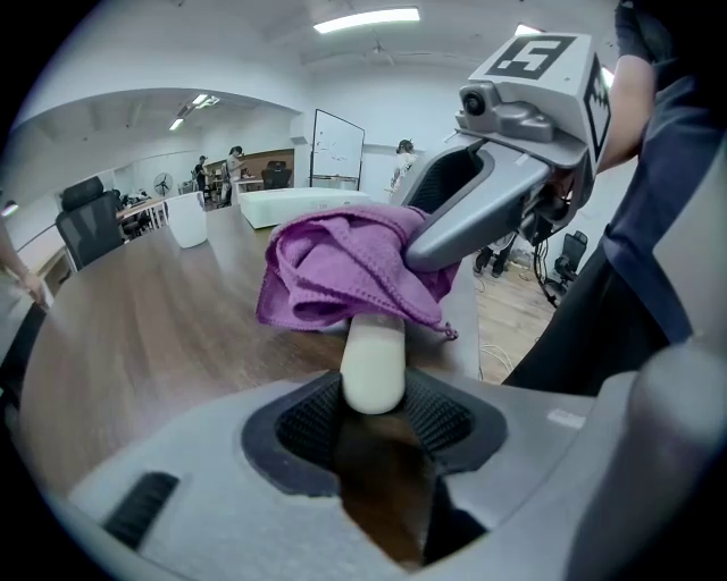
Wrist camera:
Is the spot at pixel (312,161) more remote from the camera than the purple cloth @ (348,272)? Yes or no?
yes
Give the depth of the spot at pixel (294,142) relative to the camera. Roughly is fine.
275 centimetres
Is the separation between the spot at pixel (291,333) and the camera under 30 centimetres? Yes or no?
yes
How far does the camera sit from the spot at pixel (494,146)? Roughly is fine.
9 centimetres
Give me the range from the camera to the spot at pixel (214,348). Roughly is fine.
11 centimetres
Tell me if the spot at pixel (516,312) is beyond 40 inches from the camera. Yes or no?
yes
